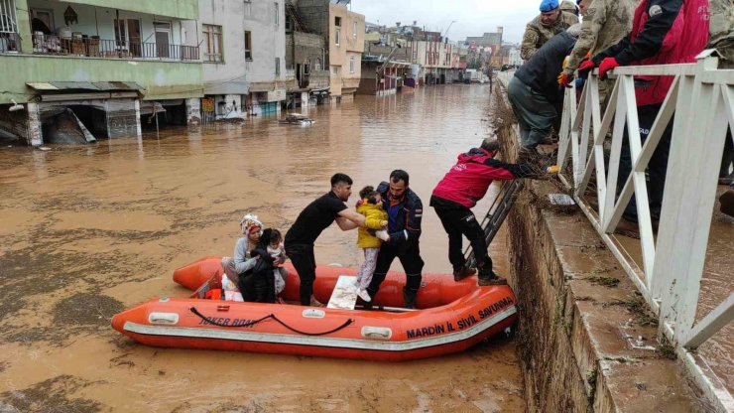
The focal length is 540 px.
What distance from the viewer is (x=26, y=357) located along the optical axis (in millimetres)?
5176

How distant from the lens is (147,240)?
8.75m

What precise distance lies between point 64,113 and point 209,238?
11.9 meters

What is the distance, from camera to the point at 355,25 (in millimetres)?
43375

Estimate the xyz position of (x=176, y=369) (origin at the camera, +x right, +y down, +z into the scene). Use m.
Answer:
(-1.81, 1.54, 5.07)

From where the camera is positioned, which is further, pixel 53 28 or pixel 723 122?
pixel 53 28

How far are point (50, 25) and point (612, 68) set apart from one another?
19370 mm

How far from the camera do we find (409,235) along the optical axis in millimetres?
5242

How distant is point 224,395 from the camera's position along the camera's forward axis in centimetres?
471

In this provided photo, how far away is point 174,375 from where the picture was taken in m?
4.98

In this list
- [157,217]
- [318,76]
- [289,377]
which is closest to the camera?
[289,377]

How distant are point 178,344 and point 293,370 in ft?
3.95

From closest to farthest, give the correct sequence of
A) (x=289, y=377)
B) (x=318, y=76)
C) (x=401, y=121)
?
1. (x=289, y=377)
2. (x=401, y=121)
3. (x=318, y=76)

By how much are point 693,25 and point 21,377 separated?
6.22m

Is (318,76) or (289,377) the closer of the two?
(289,377)

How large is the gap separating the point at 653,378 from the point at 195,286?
5.55 m

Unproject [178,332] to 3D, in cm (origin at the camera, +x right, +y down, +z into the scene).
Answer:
(-183, 121, 519)

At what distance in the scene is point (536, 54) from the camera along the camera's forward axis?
6.09 meters

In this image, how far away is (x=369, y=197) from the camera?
5391mm

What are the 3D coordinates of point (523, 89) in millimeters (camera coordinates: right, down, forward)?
(1802, -1344, 6184)

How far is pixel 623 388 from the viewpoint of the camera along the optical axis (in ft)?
7.08

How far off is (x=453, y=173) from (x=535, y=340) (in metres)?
1.77

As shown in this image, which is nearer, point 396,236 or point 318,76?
point 396,236
